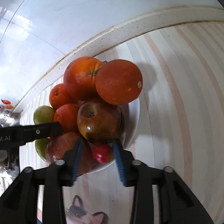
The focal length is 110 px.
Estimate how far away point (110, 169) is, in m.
0.156
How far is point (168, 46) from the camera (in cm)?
14.0
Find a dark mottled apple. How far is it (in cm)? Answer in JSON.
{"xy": [100, 120], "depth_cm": 11.6}
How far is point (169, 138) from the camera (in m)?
0.120
